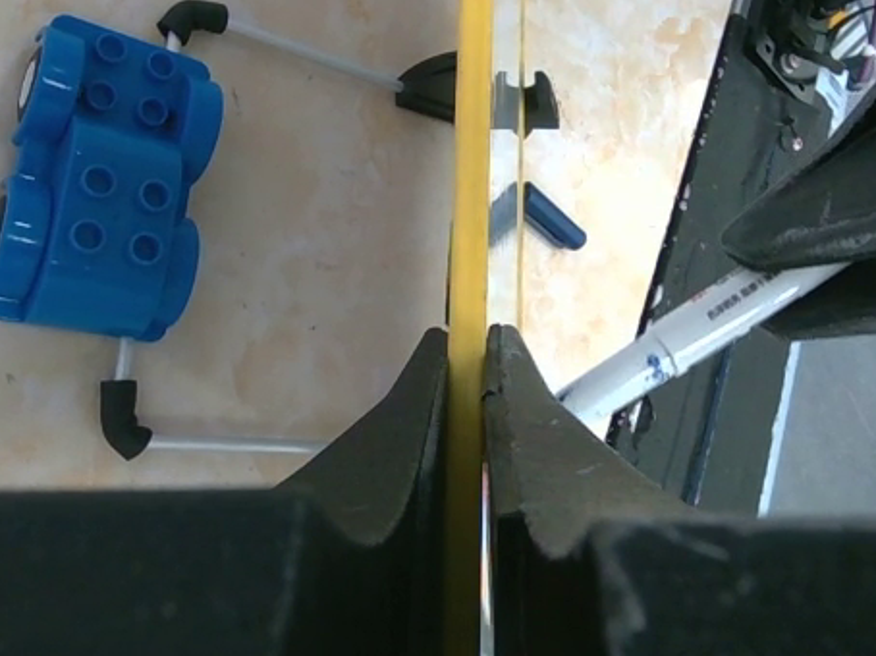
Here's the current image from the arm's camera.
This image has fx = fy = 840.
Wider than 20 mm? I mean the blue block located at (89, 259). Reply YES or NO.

YES

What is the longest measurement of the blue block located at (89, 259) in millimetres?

around 91 mm

